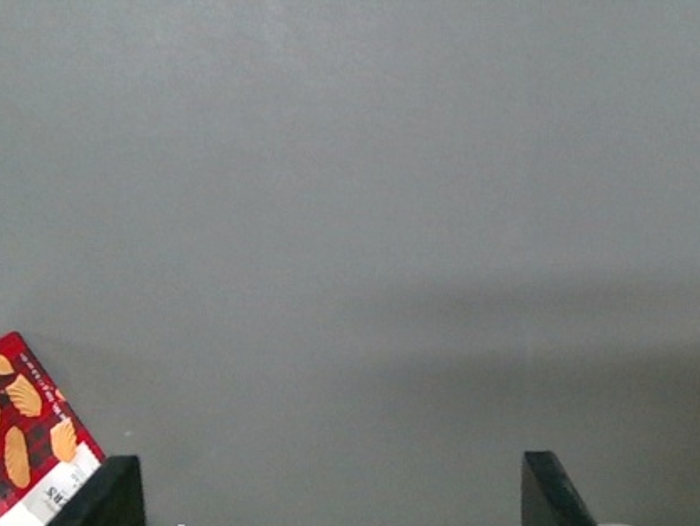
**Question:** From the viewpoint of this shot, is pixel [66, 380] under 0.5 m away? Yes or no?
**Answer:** No

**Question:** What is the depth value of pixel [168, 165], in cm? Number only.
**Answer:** 57.8

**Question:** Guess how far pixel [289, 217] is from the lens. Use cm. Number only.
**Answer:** 58.3

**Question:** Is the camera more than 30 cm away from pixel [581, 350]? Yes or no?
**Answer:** Yes

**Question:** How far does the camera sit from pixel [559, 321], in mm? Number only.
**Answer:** 593

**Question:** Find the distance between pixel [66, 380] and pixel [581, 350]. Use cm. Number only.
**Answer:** 48.7

